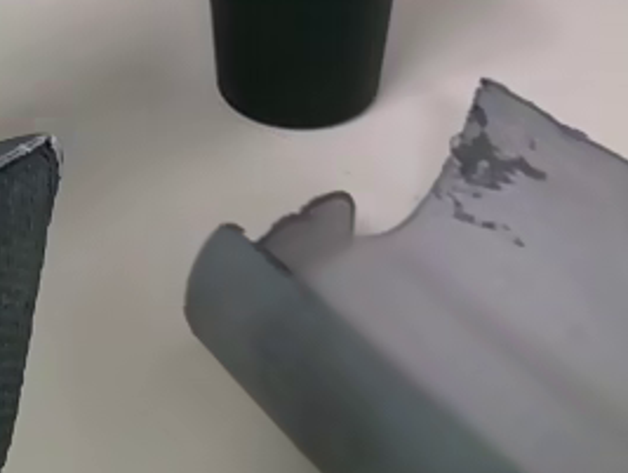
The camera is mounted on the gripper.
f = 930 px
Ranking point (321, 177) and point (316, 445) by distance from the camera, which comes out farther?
point (321, 177)
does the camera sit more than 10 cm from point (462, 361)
yes
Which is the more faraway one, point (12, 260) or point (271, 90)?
point (271, 90)
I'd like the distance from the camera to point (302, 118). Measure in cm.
31.3 cm
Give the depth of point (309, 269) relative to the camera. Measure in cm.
26.1 cm
